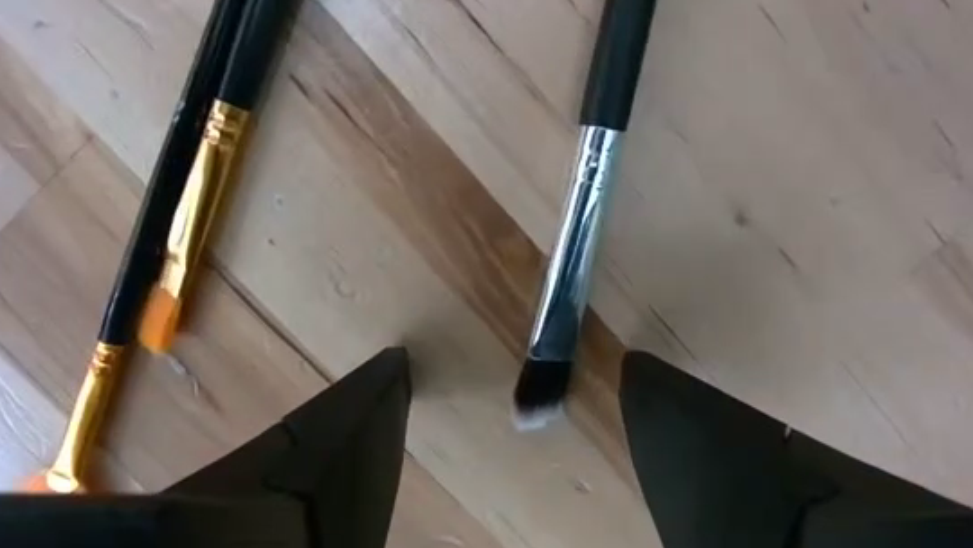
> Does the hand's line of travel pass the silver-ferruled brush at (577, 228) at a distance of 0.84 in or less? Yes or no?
No.
